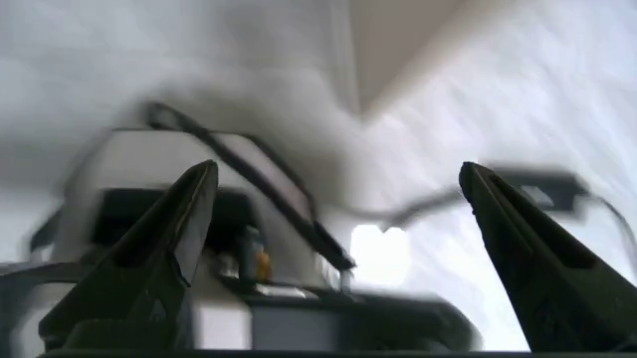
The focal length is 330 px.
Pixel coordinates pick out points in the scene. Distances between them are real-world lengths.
**Question:** How far apart, point to point, are point (46,180) and point (83,23)?
**Answer:** 417 millimeters.

**Question:** What's the camera's distance to point (184,95)?
**Answer:** 797 millimeters.

**Question:** Please tell me the depth of point (379,279) as seen from the camera.
**Answer:** 849 millimeters.

**Question:** How much distance separates the camera from point (124,16)?
**Answer:** 776 millimeters.

**Question:** What's the distance to point (344,197) from the camera position?
**Answer:** 824 millimeters.

**Question:** I'd like the distance from the camera to point (83,23).
**Answer:** 782 millimeters.

**Question:** How far is point (46,180) from me, looking through this camera?
**Answer:** 849 millimeters.

**Question:** Depth estimate for point (521,122), please.
**Answer:** 775 millimeters.

